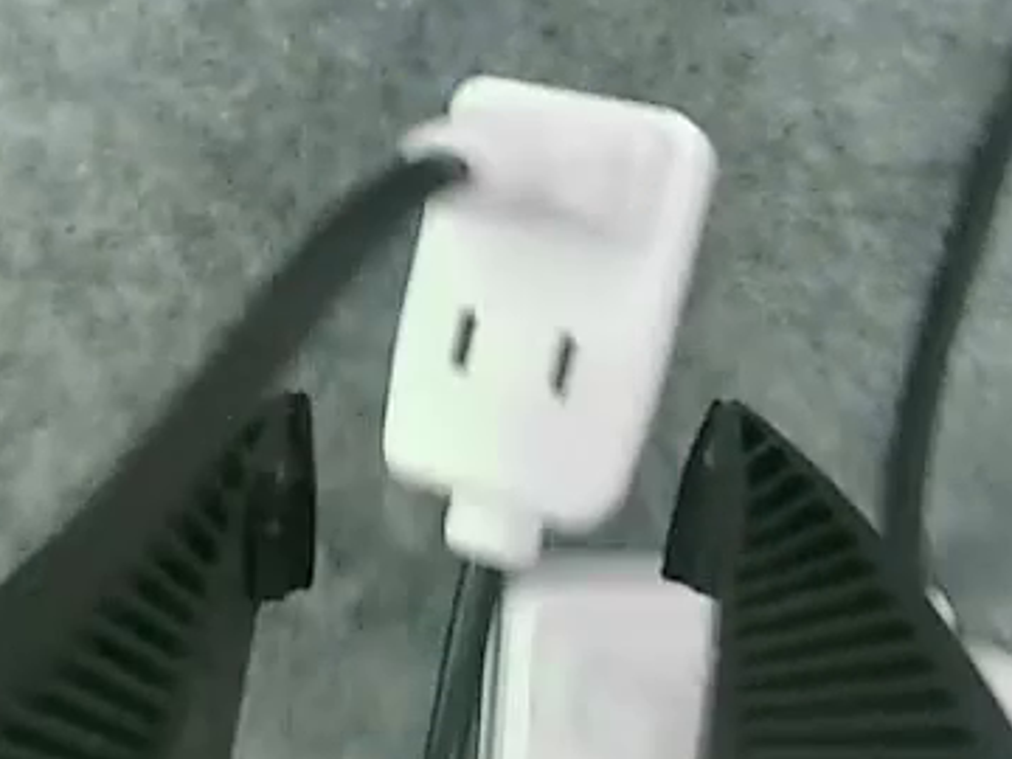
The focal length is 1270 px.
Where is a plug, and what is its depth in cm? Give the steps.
Location: (555, 265)
Edge pixels: (402, 305), (671, 352)
Apparent size = sqrt((671 - 402)^2 + (352 - 305)^2) = 273 px
Real size: about 3.0 cm
Depth = focal length * real size / apparent size = 1270 * 3.0 / 273 = 14.0 cm
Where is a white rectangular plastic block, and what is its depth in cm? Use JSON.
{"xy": [597, 684], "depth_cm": 15.8}
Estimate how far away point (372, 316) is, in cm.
17.1
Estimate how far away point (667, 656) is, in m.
0.16
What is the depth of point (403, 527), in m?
0.17
